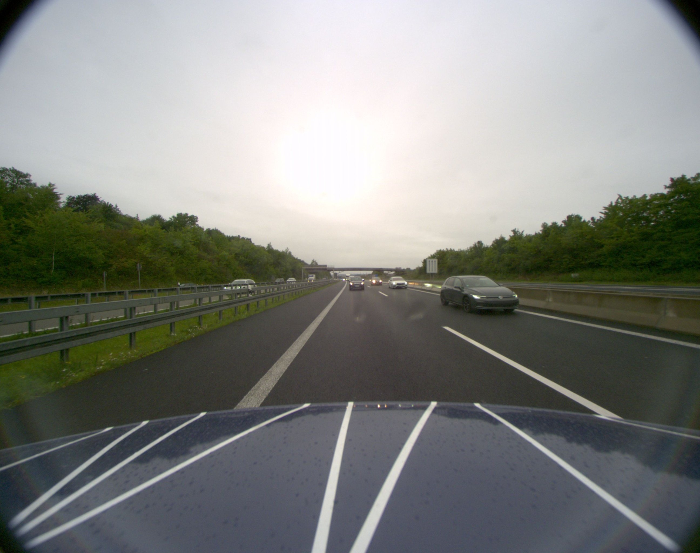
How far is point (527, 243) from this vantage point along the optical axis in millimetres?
46374

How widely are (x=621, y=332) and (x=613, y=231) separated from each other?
4171cm

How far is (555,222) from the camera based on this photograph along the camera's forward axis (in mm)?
45279

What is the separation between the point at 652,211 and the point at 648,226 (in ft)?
6.56

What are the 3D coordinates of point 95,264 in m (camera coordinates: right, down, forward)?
(-33.42, -1.93, 32.08)

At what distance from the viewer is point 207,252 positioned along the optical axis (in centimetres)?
5835

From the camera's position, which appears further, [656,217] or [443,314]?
[656,217]

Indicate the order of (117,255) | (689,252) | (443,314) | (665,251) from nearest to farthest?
(443,314), (689,252), (665,251), (117,255)

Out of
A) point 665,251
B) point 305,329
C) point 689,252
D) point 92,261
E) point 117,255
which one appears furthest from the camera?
point 117,255

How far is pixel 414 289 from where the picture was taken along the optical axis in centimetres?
2856

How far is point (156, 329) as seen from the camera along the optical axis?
20.2 feet

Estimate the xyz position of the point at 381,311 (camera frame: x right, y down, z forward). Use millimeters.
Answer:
(1412, 1521, 11512)

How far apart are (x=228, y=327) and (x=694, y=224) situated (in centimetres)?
4636

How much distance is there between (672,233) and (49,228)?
7135 cm

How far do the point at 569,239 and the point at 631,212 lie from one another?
740 cm

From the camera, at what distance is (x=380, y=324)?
8.52 meters

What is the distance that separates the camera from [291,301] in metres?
18.0

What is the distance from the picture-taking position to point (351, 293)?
23.7 m

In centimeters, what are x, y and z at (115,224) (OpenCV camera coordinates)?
(-5349, -1248, 5580)

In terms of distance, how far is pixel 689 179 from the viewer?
90.0ft

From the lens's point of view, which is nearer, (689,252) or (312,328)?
(312,328)

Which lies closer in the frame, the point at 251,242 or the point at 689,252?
the point at 689,252

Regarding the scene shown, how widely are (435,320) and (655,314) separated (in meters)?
5.40
